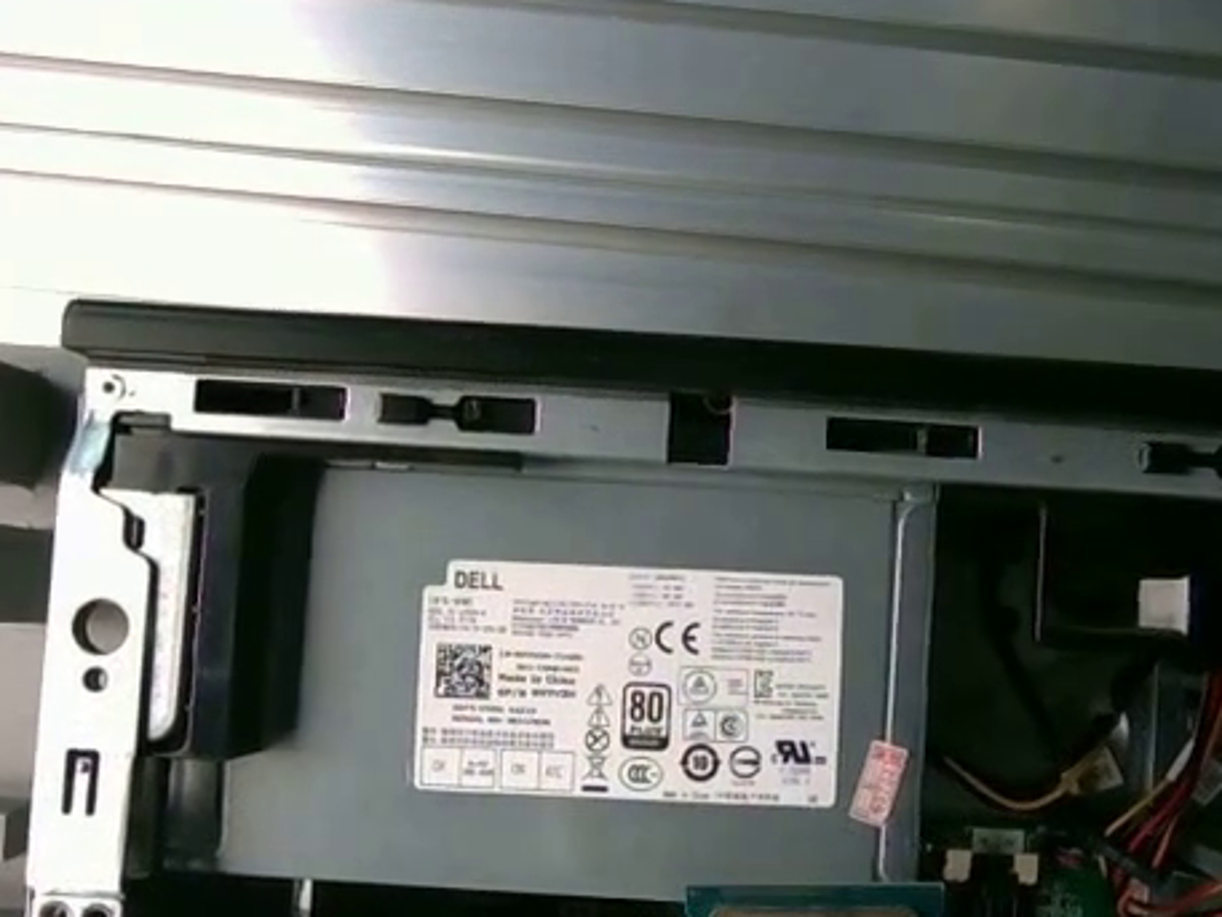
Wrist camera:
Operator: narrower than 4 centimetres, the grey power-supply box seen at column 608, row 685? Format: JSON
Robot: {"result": false}
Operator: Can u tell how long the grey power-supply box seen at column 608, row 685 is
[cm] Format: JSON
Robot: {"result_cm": 11.3}
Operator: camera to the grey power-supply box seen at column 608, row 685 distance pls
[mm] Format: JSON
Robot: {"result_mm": 195}
